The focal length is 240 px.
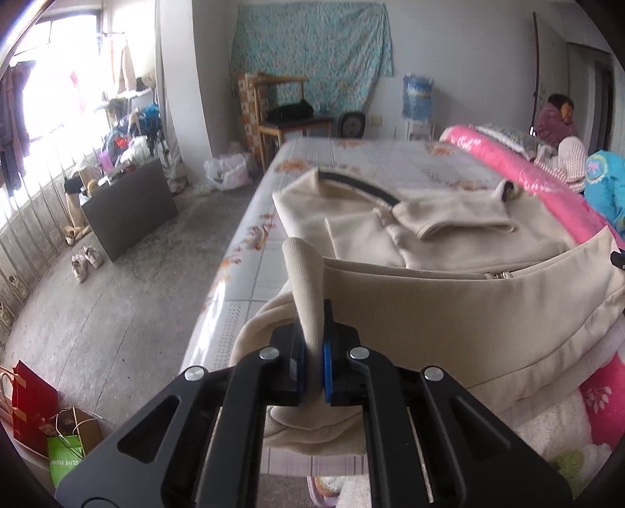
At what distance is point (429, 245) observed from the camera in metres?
0.266

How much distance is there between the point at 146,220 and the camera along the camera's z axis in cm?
116.4

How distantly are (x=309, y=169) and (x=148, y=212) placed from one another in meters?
1.172

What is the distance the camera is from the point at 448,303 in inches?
6.23

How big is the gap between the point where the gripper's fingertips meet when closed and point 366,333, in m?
0.039

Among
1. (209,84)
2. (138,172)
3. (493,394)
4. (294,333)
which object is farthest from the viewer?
(209,84)

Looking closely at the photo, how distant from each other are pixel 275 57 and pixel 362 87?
78.2 cm

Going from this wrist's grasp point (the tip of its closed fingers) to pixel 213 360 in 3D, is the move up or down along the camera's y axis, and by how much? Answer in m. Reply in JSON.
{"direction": "down", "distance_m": 0.064}

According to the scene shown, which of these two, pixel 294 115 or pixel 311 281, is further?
pixel 294 115

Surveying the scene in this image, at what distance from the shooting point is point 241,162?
1.536 m

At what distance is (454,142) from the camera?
75.7cm

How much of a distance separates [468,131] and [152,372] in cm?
145.9

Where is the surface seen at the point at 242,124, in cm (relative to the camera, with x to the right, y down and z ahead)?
(-59.8, -103.6, 174.9)

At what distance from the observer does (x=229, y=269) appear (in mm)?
275

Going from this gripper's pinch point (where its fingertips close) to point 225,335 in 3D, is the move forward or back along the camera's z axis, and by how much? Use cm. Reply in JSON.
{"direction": "forward", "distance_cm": 7.3}

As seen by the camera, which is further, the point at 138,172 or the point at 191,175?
the point at 191,175

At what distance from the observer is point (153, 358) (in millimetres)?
640

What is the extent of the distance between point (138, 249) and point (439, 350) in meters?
1.461

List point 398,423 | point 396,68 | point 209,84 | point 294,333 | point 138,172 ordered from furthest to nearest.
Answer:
point 396,68 → point 209,84 → point 138,172 → point 294,333 → point 398,423

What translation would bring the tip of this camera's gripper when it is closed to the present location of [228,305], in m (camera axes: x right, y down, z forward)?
(-0.088, 0.023, 0.101)

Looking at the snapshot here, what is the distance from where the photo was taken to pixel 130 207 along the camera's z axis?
41.19 inches

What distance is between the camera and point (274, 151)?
1856mm

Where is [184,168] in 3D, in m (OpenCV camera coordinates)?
(-1.009, -0.630, 1.600)

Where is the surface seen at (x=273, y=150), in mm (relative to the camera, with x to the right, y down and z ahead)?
(-331, -805, 1829)

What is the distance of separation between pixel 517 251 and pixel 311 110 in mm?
1562

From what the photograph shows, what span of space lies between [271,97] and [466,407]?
7.176 ft

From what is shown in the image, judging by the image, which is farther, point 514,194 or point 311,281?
point 514,194
